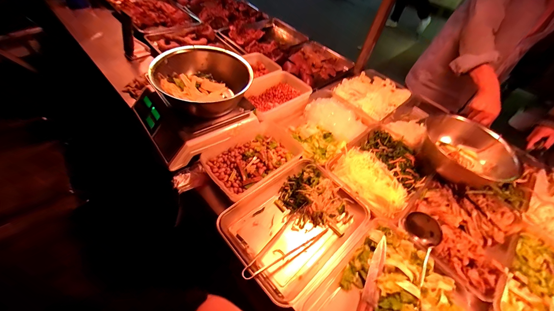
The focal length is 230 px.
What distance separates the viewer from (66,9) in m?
1.210

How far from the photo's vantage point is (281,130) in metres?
0.767

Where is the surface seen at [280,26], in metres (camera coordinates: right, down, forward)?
(0.023, -0.773, 1.396)

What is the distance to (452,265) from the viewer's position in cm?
58.2

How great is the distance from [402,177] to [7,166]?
177.3 cm

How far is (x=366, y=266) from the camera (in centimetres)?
57.9

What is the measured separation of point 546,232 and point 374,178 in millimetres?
513

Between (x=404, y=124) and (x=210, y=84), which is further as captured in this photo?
(x=404, y=124)

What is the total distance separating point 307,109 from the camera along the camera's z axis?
0.919 m

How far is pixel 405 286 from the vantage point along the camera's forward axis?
1.719ft

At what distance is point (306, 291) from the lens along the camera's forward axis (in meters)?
0.503

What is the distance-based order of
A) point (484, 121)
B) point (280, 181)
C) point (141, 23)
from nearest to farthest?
point (280, 181)
point (484, 121)
point (141, 23)

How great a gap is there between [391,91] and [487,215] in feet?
1.982

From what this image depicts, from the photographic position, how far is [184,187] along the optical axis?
65.6cm

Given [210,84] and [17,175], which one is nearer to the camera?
[210,84]

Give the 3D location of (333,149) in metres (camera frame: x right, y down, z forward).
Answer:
(0.182, -0.018, 0.758)

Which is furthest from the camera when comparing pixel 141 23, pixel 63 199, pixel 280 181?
pixel 141 23

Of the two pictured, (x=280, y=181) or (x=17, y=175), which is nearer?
(x=280, y=181)

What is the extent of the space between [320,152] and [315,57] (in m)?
0.624

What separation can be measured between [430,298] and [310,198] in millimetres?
343

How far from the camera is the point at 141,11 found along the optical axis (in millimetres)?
1179

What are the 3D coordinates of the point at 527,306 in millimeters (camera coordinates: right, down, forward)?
(588, 353, 548)

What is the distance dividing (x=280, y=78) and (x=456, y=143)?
0.698 meters
